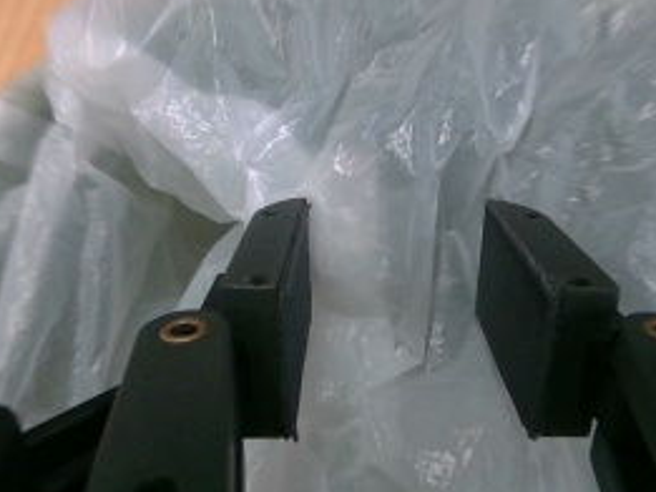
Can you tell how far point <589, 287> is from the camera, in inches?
Around 3.0 in
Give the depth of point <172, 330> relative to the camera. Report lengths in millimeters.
Around 77 mm
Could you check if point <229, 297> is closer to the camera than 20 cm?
Yes
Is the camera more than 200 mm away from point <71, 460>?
No
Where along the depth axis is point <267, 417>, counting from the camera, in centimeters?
Around 8.5 cm
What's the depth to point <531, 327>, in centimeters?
Around 8.6 cm
